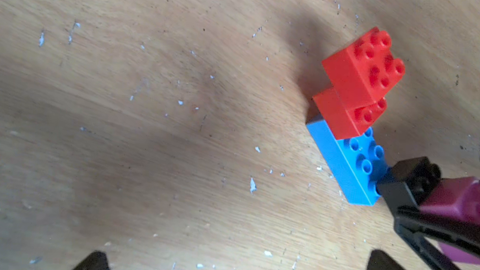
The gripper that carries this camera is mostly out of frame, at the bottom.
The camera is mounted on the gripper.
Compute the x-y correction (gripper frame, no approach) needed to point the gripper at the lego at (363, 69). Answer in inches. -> Shift 2.8 in right and 1.7 in up.
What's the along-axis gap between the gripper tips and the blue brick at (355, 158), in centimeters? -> 8.5 cm forward.
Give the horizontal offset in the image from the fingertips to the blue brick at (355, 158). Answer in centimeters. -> My estimate is 8.4 cm right.
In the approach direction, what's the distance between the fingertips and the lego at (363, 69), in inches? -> That'd be 3.0 in.
